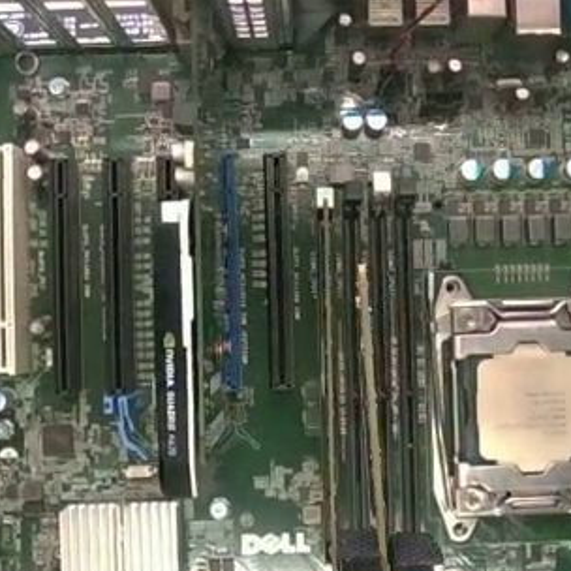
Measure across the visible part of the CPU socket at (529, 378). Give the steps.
True span ≈ 8.3 cm
Endpoints: (527, 300), (535, 514)
Span in pixels = √((535 − 527)² + (514 − 300)²) = 214 px
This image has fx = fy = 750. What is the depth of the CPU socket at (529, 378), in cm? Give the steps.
Depth = focal length × true span ÷ span in pixels = 750 × 8.3 ÷ 214 = 29.1 cm
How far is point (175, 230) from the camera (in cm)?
22.0
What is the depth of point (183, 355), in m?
0.219
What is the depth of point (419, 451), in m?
0.289
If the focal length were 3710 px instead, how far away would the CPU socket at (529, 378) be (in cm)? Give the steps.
Depth = focal length × true span ÷ span in pixels = 3710 × 8.3 ÷ 214 = 143.9 cm
